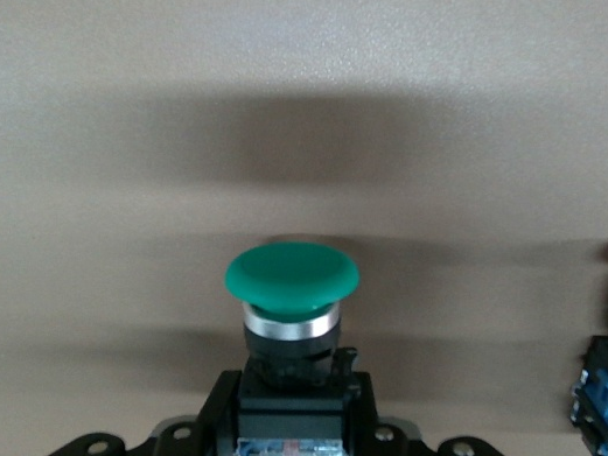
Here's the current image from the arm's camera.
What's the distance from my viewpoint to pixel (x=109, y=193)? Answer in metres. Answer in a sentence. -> Pixel (x=109, y=193) is at a depth of 0.165 m.
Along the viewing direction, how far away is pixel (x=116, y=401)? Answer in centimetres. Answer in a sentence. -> Pixel (x=116, y=401) lies at roughly 18.9 cm from the camera.
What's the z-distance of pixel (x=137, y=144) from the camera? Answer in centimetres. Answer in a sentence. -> The camera sees pixel (x=137, y=144) at a depth of 15.9 cm.
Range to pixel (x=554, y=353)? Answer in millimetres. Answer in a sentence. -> Along the camera's viewing axis, pixel (x=554, y=353) is 164 mm out.
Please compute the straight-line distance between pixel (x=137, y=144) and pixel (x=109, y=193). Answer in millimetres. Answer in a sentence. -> A straight line from pixel (x=137, y=144) to pixel (x=109, y=193) would be 21 mm long.
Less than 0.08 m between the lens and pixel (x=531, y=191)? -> No
